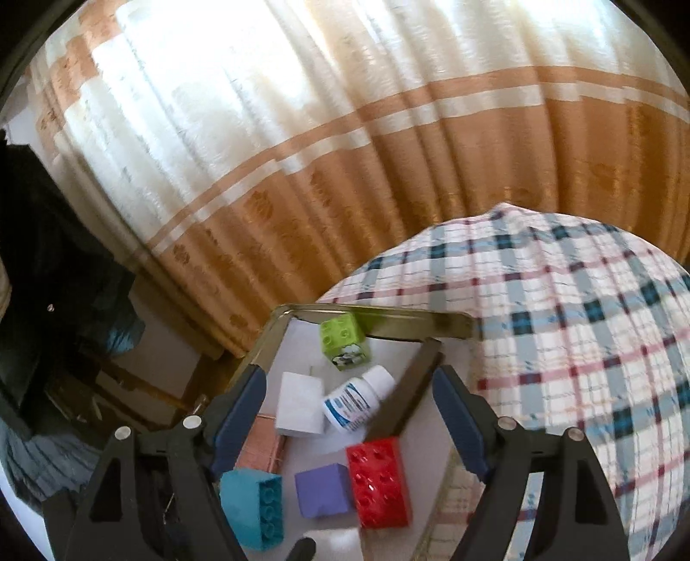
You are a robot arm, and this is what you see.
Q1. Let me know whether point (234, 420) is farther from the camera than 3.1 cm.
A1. Yes.

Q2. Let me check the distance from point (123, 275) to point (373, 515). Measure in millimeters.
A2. ~823 mm.

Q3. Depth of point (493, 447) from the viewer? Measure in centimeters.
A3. ~6.2 cm.

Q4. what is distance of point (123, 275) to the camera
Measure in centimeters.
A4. ~56.2 cm.

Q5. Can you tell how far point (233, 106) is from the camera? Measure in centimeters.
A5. ~43.9 cm.

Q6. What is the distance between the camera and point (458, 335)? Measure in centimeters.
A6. ~20.2 cm.

